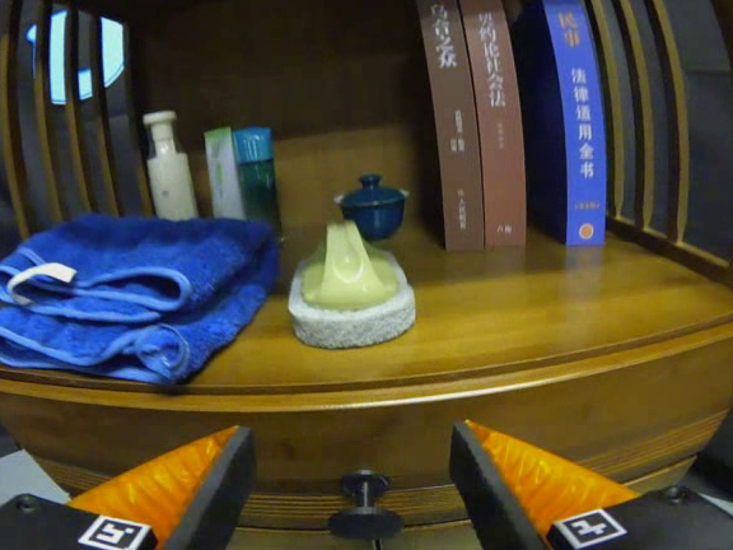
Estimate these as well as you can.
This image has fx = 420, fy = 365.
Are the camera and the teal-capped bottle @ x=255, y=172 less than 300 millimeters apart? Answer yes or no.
no

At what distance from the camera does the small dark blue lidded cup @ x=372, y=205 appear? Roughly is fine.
The depth is 38 centimeters.

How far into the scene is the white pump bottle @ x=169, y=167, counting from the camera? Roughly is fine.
The white pump bottle @ x=169, y=167 sits about 38 centimeters away.

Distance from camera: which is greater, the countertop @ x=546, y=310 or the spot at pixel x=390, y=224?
I'd go with the spot at pixel x=390, y=224.

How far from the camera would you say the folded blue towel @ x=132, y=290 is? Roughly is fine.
Roughly 21 centimeters.

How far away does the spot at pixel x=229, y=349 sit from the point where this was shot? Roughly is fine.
23 centimeters or so.

